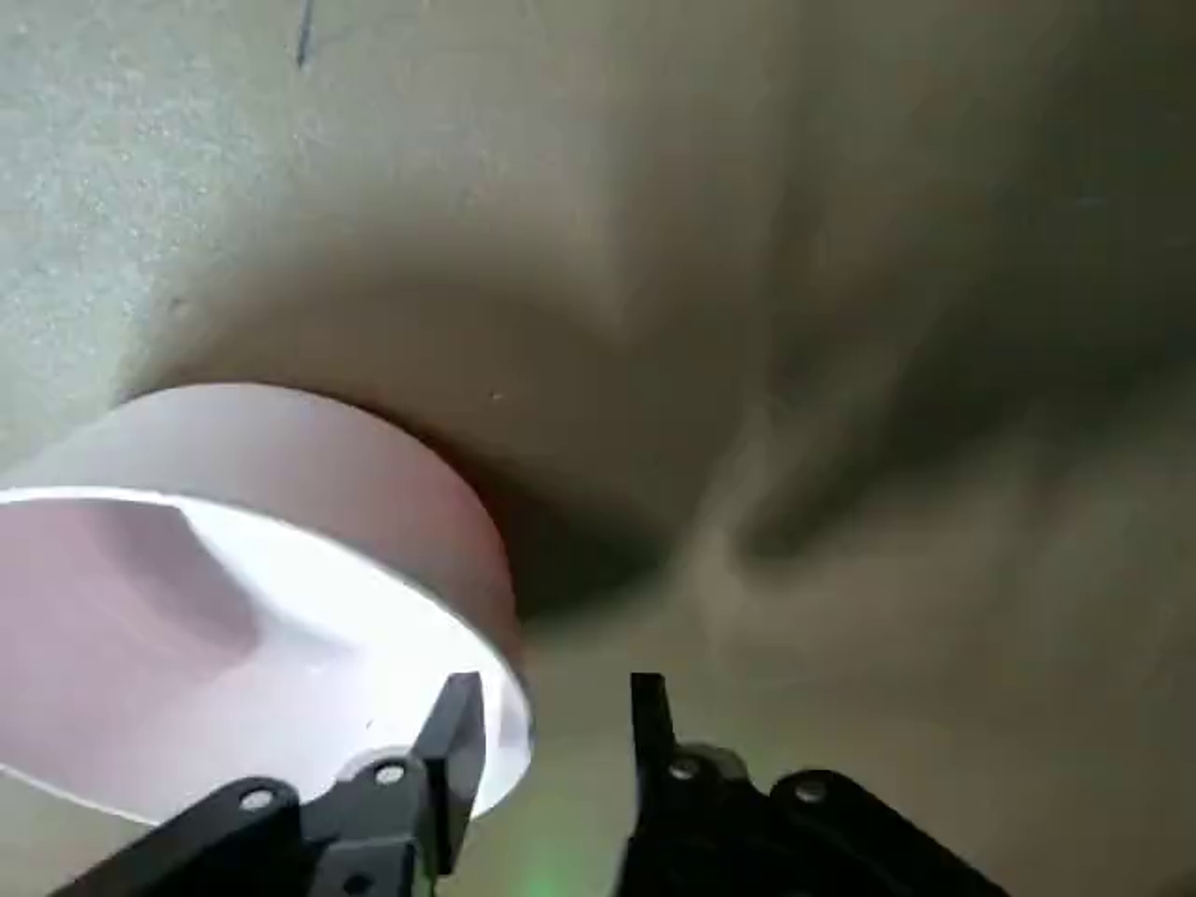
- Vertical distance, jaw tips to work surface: 3.2 cm.
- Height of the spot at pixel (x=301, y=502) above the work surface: 3.9 cm.
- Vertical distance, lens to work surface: 11.6 cm.
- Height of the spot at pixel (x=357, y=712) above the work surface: 1.7 cm.
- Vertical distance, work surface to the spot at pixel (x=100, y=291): 0.0 cm.
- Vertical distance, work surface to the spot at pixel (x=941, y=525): 0.0 cm.
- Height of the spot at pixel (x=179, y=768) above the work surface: 3.5 cm.
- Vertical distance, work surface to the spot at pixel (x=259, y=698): 1.6 cm.
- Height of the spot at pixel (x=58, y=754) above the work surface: 4.1 cm.
